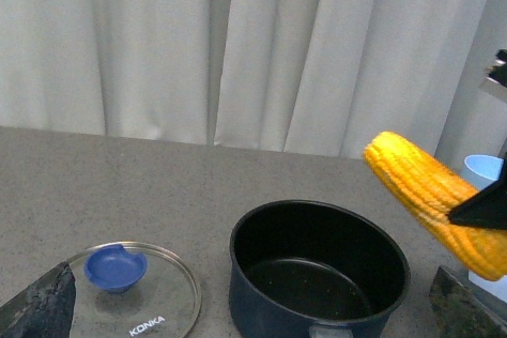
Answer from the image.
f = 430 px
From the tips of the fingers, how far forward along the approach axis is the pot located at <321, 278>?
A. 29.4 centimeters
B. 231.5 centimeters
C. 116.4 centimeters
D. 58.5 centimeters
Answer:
A
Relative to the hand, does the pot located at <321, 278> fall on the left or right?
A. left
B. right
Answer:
B
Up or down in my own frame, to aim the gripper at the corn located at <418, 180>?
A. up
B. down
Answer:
B
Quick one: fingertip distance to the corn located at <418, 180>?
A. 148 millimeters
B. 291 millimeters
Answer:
B
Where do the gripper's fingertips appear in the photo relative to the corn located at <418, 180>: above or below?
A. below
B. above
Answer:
A
